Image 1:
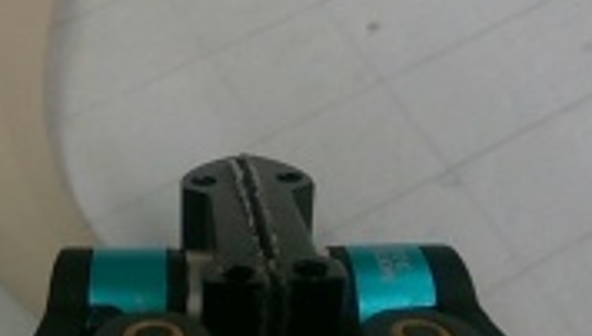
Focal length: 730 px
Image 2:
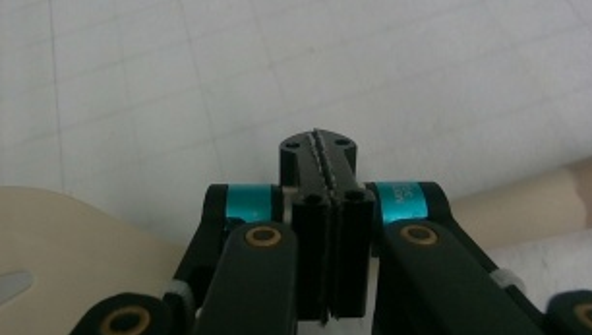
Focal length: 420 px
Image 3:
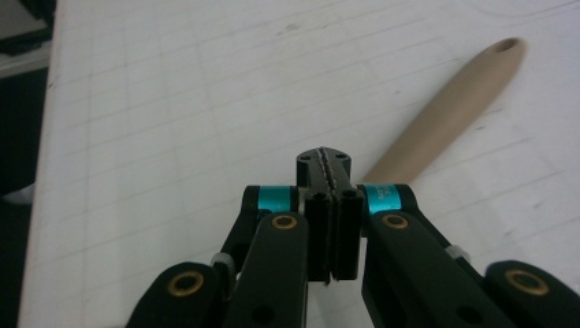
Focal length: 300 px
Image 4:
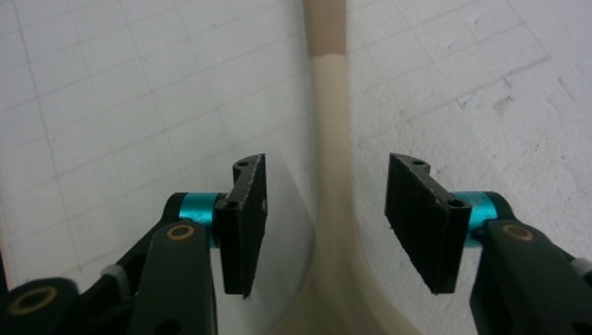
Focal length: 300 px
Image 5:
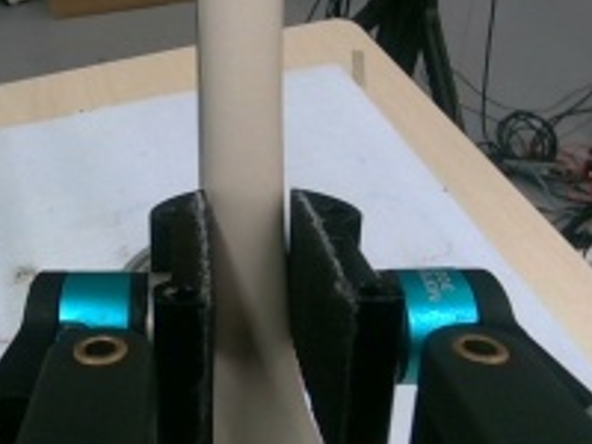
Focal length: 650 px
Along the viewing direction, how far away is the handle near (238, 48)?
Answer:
~9.9 cm.
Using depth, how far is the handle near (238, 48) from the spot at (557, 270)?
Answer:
~46.8 cm.
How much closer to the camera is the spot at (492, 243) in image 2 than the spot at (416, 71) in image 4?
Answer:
3.6 cm.
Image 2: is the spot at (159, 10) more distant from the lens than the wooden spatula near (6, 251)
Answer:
Yes.
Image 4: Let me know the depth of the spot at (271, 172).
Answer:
~12.2 cm.
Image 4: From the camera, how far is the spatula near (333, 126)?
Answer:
~12.6 cm.
